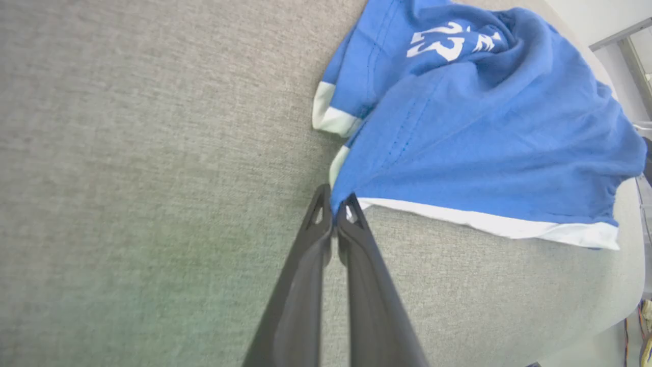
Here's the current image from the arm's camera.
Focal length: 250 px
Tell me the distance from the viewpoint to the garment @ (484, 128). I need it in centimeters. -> 14 centimeters
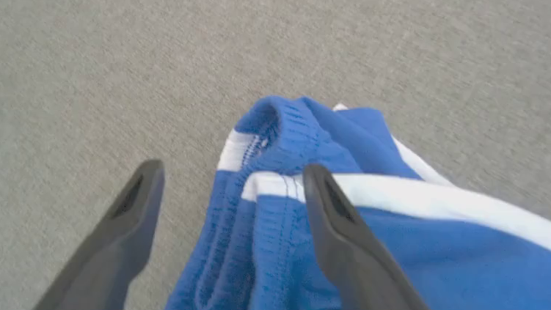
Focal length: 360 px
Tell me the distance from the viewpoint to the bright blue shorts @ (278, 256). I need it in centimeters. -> 13 centimeters
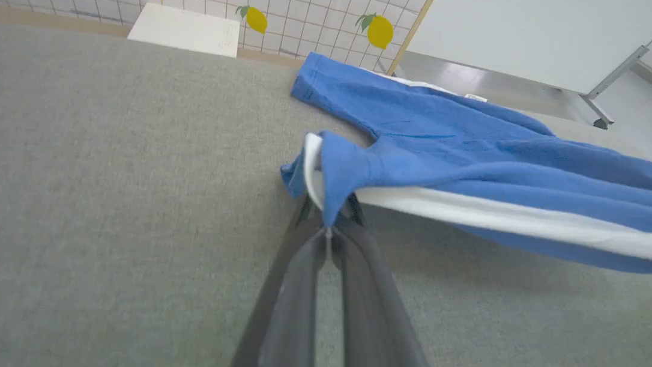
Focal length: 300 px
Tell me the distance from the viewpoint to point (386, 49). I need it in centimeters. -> 83 centimeters
